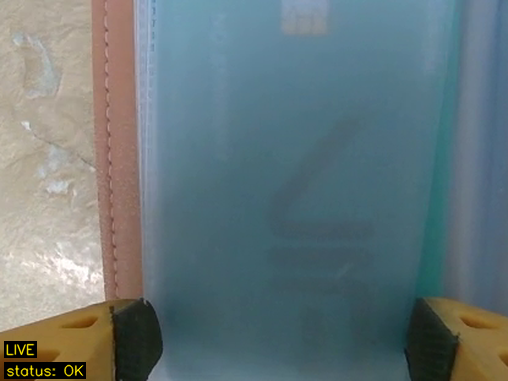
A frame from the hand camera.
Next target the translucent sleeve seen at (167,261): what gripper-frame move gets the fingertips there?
22 mm to the left; 10 mm up; 5 mm forward
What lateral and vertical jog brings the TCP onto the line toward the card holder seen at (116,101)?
34 mm to the left; 36 mm up
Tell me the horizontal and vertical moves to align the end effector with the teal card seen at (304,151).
4 mm to the right; 32 mm up
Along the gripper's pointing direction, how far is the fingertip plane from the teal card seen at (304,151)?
11 mm
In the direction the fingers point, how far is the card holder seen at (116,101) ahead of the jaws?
25 mm
